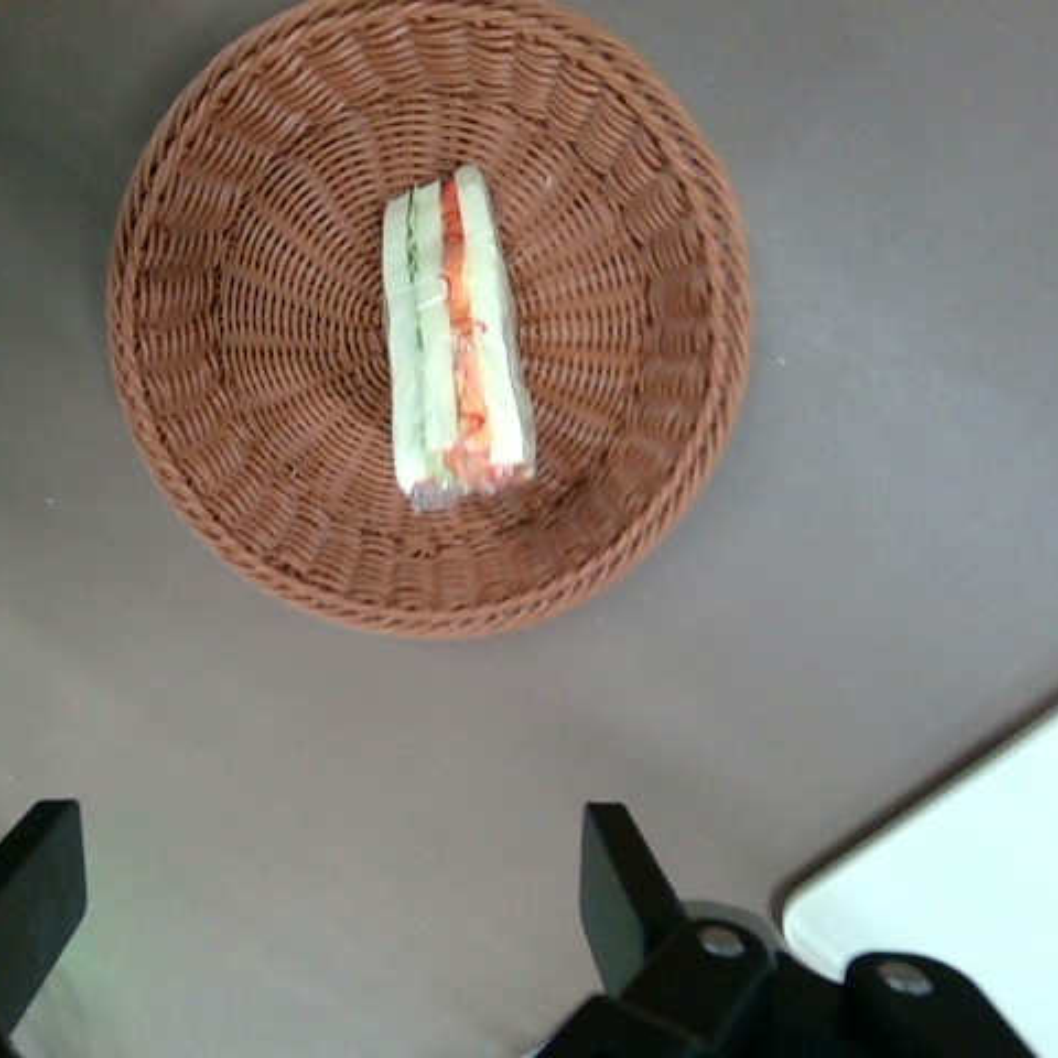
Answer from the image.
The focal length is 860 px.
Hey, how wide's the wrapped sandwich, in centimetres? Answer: Approx. 5.2 centimetres.
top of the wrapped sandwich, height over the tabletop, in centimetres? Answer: Approx. 13.2 centimetres.
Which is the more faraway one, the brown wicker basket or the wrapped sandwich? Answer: The brown wicker basket.
